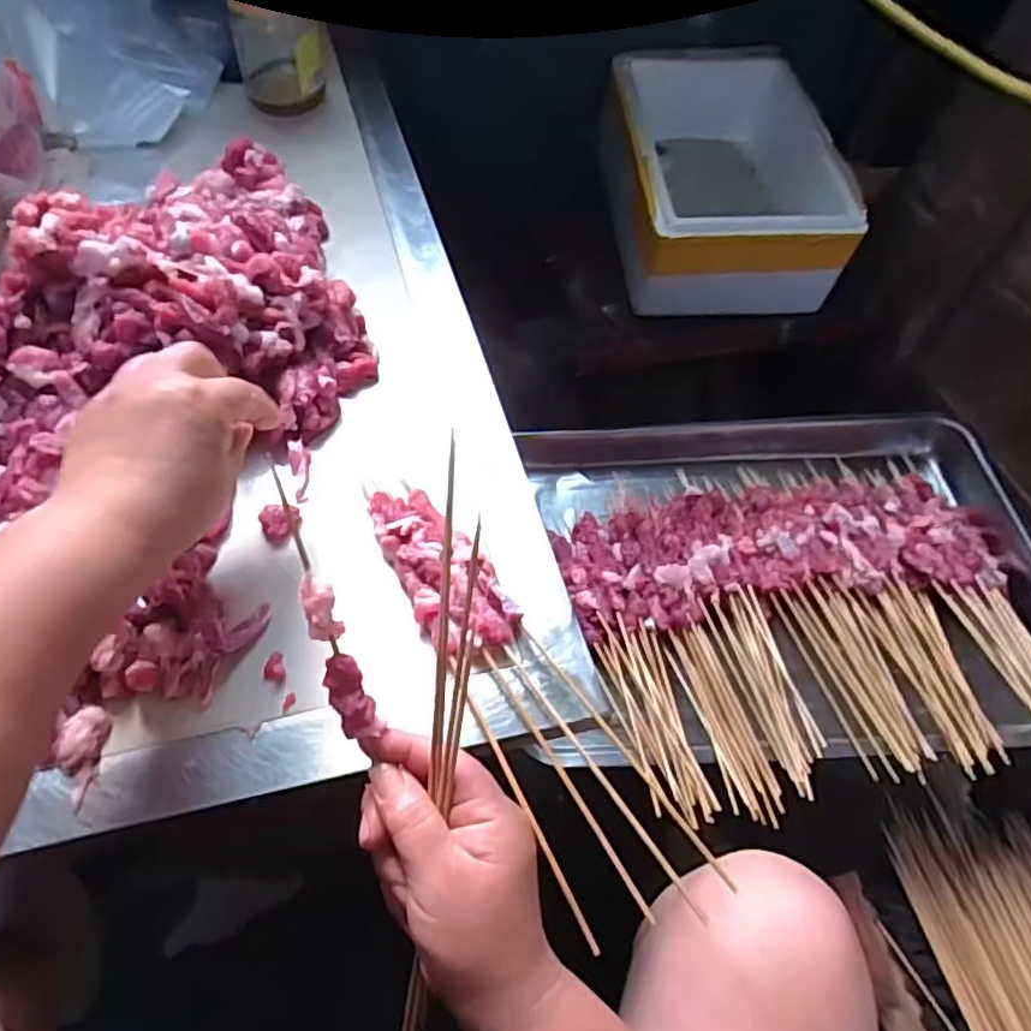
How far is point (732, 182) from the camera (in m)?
0.781
